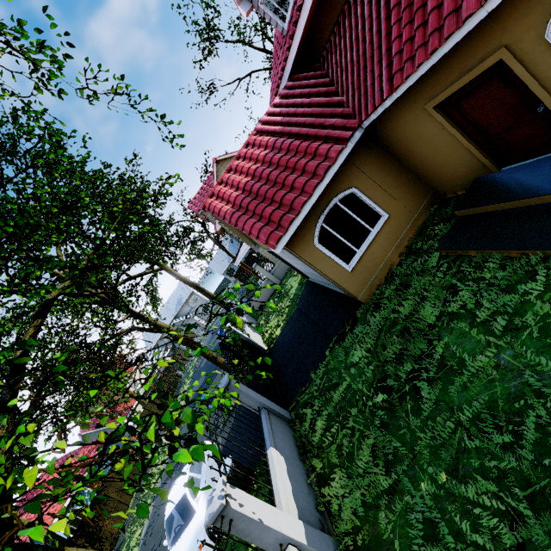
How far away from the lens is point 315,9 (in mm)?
7660

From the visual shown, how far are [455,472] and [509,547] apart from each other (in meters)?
0.88

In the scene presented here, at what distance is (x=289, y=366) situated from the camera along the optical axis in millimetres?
10586

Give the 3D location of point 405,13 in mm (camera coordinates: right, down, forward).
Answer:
(2351, -4724, 4965)

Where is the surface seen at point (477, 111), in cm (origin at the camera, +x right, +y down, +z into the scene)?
(392, -318, 534)

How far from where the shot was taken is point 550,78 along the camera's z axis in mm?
4121

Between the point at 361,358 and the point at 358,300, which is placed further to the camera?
the point at 358,300

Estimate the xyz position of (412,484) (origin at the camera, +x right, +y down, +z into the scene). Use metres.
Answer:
(2.17, 3.29, 4.35)

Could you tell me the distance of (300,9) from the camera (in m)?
8.06

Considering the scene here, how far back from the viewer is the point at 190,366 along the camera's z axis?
38188 millimetres

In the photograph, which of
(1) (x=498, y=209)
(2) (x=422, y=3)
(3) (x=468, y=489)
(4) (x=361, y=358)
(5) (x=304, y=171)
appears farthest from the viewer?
(5) (x=304, y=171)

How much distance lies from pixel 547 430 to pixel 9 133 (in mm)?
32198

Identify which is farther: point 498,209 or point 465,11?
point 498,209

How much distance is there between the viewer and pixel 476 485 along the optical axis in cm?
341

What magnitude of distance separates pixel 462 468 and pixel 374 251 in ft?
17.7

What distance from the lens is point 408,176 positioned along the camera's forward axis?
26.3 ft

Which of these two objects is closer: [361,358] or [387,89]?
[387,89]

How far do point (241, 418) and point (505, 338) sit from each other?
1041cm

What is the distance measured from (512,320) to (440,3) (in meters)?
5.06

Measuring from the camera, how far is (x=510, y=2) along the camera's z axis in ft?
12.0

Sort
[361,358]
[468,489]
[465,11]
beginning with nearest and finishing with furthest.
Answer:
[468,489]
[465,11]
[361,358]

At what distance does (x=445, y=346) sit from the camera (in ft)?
17.0

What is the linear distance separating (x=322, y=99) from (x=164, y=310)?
191 ft
